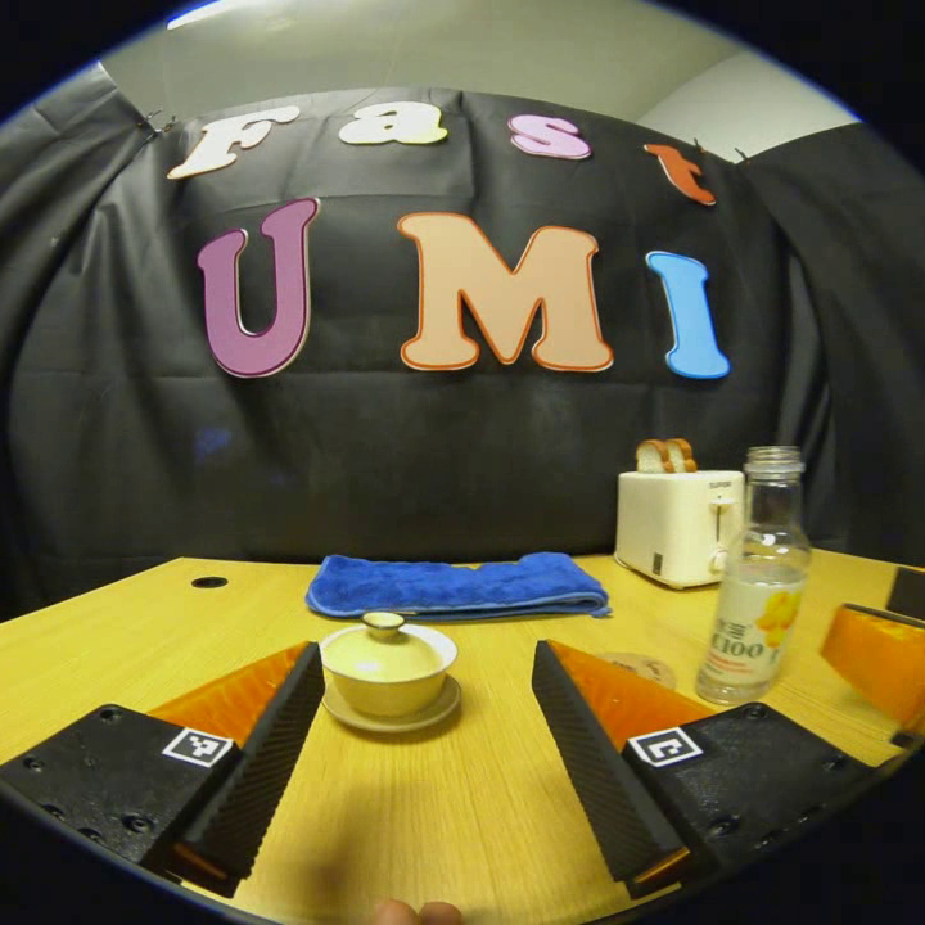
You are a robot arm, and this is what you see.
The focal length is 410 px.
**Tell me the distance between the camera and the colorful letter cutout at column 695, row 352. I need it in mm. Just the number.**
600

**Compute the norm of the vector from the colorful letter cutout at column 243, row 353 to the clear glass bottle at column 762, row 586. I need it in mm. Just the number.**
689

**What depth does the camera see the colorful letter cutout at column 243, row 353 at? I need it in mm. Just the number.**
575

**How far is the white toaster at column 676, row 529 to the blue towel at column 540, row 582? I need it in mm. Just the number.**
187

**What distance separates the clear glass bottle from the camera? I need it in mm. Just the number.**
167

